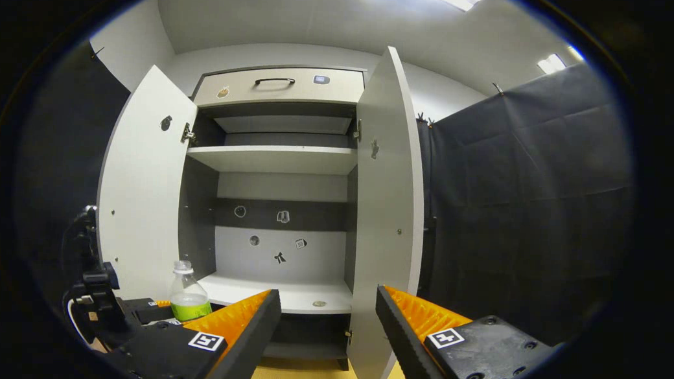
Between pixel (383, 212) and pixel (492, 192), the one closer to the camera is pixel (383, 212).
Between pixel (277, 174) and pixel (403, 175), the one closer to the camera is pixel (403, 175).
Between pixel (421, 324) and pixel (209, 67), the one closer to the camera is pixel (421, 324).
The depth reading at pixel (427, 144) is 124 centimetres.
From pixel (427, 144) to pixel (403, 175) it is 115 centimetres.
